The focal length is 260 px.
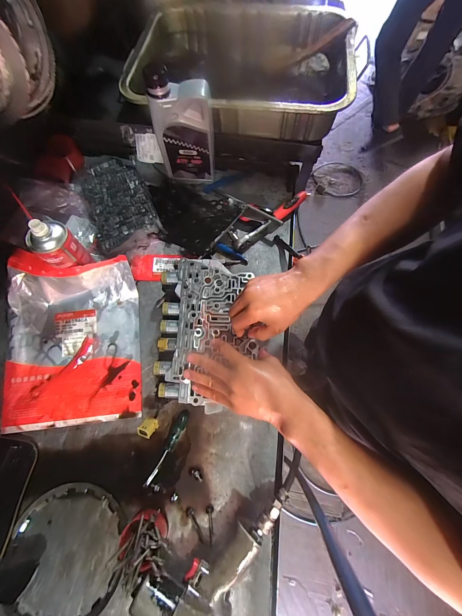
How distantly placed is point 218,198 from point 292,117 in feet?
0.710

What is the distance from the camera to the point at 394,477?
0.932ft

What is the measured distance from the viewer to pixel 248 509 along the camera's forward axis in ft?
1.478

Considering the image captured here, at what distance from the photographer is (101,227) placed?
589 millimetres

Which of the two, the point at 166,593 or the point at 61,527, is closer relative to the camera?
the point at 166,593

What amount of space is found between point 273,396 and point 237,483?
0.232 metres

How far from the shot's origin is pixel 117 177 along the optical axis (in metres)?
0.622

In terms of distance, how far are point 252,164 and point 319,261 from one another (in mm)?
416

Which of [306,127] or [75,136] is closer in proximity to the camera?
[306,127]

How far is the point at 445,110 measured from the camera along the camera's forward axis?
1604mm

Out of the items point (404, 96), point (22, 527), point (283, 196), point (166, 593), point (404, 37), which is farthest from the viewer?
point (404, 96)

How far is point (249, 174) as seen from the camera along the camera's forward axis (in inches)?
25.80

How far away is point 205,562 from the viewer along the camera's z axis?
0.393m

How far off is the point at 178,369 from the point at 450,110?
2.278m

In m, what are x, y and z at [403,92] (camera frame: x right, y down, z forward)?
(1.020, -1.281, 1.534)

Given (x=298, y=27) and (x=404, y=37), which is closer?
(x=298, y=27)

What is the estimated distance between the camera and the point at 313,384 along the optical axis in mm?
498

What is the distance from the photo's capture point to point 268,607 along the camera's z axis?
0.398 metres

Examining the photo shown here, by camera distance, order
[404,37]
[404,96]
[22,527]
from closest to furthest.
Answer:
[22,527]
[404,37]
[404,96]

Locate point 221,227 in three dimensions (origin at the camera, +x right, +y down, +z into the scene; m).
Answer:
(-0.022, -0.180, 0.577)

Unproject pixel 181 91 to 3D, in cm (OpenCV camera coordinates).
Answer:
(-8.8, -38.4, 45.9)

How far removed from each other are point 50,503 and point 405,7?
81.71 inches

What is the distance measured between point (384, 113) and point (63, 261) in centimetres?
205.7
